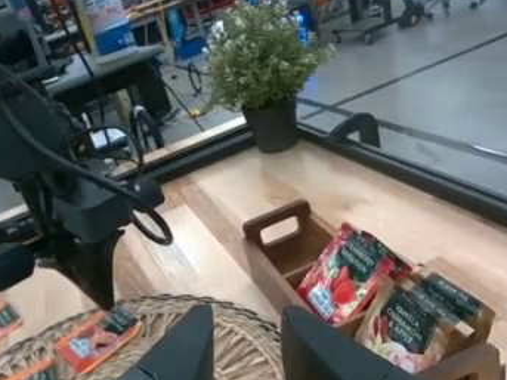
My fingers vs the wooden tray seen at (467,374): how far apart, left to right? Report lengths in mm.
139 mm right
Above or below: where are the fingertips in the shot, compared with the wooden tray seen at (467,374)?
above
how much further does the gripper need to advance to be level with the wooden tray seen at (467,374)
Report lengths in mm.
129 mm
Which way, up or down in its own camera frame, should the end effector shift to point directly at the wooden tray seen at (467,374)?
down
